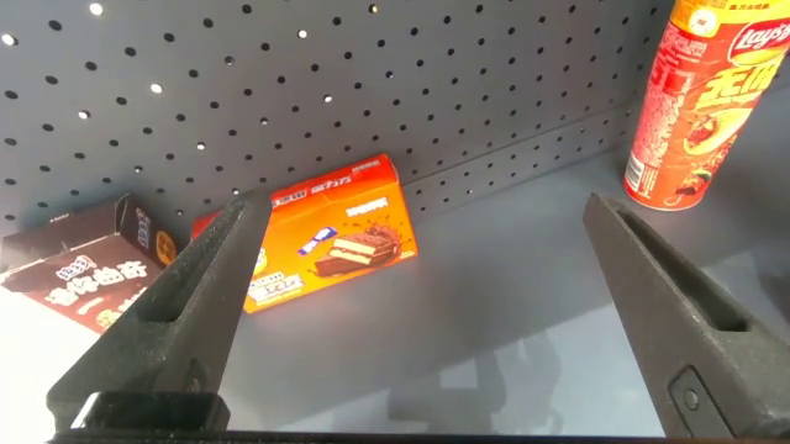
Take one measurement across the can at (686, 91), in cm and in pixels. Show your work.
Real size: about 7.4 cm
Endpoints: (649, 77), (748, 115)
Size in pixels = sqrt((748 - 649)^2 + (115 - 77)^2) = 106 px
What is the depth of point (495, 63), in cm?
32.8
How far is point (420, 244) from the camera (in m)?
0.406
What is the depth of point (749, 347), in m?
0.073
